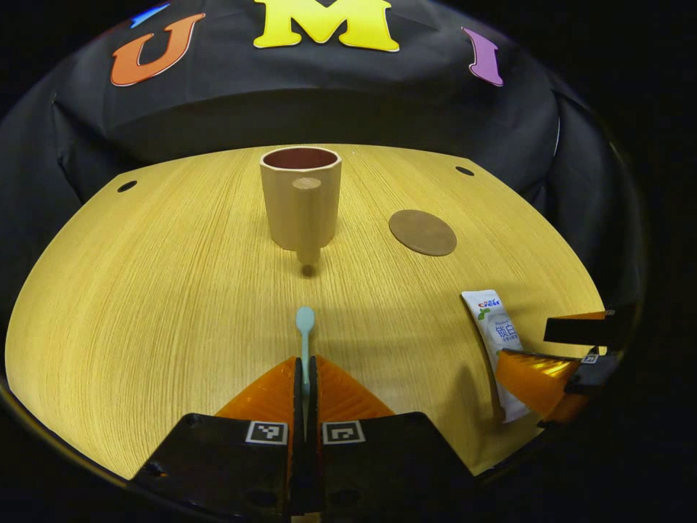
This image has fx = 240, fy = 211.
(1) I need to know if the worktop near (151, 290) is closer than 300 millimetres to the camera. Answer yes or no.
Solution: yes
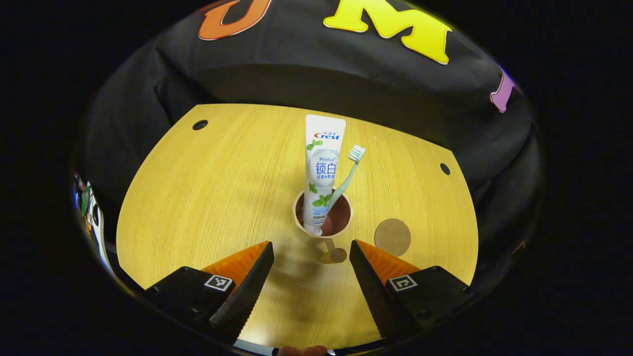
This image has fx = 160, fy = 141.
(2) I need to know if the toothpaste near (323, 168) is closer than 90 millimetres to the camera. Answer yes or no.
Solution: no
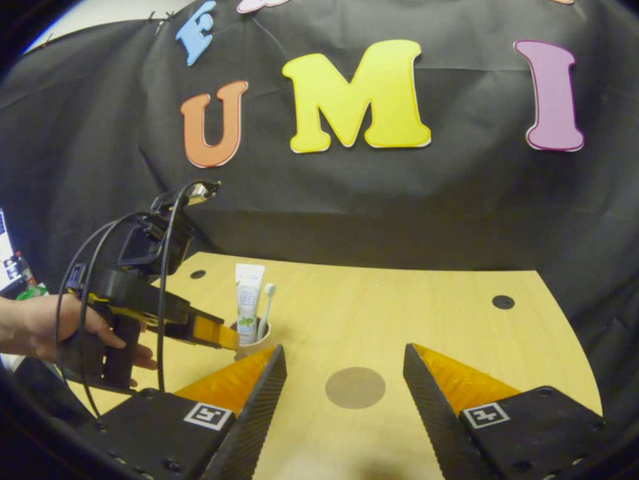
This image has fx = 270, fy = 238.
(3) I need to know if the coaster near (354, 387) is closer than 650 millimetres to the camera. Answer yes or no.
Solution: yes
